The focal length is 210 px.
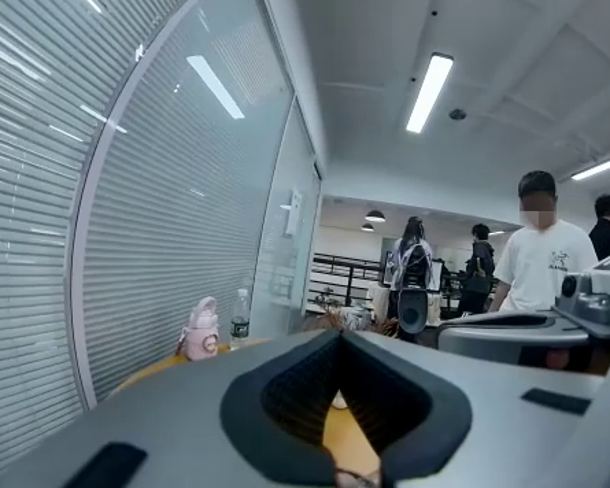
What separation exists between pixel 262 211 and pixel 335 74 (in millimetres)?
2494

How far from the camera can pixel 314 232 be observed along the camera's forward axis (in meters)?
3.393

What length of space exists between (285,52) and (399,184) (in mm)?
3047

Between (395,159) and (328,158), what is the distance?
1.294m

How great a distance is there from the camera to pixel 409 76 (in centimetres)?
207.1

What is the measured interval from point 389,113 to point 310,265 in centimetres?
291.4

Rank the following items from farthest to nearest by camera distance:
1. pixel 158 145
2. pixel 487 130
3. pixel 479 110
1. pixel 487 130
2. pixel 479 110
3. pixel 158 145

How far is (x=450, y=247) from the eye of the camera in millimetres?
4547

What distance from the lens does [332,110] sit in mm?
3099

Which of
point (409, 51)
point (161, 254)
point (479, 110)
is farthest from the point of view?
point (479, 110)

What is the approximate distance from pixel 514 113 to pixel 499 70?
1.004 metres

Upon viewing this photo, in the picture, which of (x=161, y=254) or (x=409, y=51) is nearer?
(x=161, y=254)

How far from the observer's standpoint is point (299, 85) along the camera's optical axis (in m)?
1.507

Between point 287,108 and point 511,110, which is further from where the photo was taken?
point 511,110

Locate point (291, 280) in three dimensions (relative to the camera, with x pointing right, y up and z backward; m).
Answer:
(-0.163, -0.422, -2.399)

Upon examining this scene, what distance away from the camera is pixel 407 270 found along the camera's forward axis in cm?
164.2

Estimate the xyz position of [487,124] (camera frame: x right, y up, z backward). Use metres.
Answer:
(3.113, 2.113, -2.413)

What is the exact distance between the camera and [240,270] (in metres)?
1.234

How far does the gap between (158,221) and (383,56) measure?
296.3 cm

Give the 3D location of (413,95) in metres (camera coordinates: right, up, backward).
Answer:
(1.535, 2.221, -2.352)

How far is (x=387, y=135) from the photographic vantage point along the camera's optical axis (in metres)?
3.493

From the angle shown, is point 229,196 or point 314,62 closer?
point 229,196

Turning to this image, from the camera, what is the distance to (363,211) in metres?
5.045
